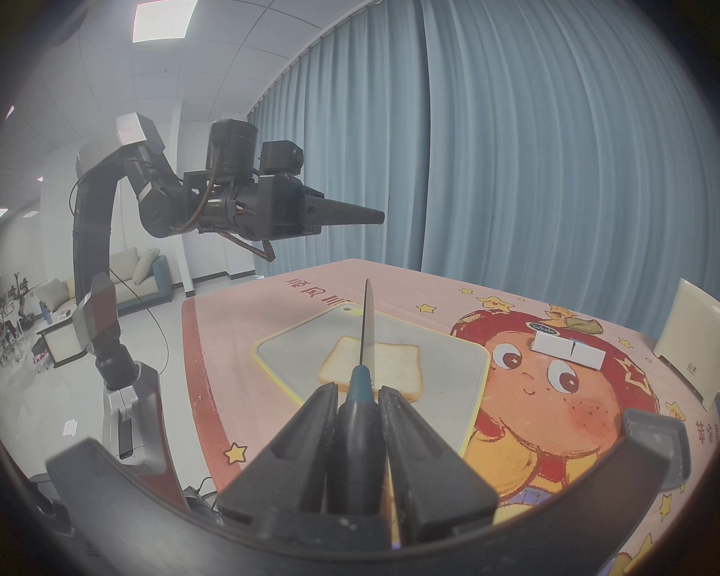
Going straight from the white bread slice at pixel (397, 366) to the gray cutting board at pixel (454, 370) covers 0.07m.
